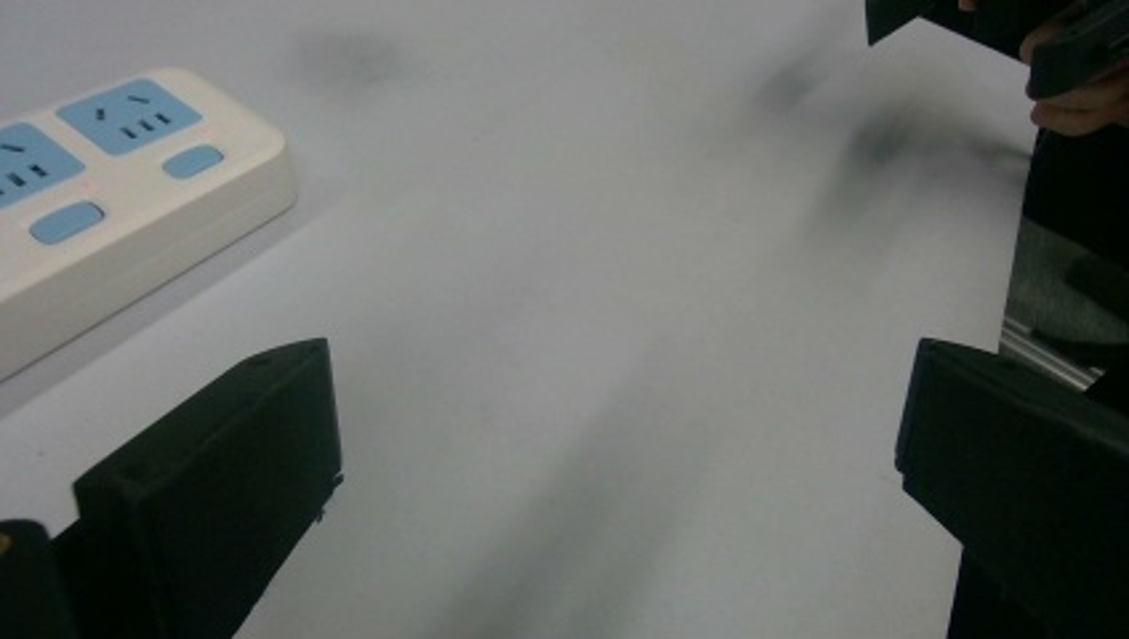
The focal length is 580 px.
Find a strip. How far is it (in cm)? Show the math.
Position in the image: (118, 187)
Edges: (52, 108), (159, 286)
Apparent size = √((159 - 52)² + (286 - 108)²) = 208 px
True size ≈ 7.4 cm
Depth = focal length × true size / apparent size = 580 × 7.4 / 208 = 20.6 cm
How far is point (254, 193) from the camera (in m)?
0.212
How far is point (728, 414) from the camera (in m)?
0.219
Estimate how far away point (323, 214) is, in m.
0.238
